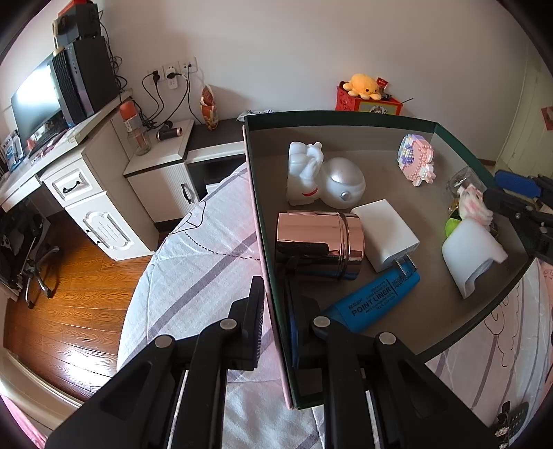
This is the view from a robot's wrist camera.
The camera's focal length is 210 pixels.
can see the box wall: 1.
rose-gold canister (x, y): (320, 245)
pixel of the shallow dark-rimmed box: (346, 116)
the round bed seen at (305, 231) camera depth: Not visible.
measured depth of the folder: Not in the image.
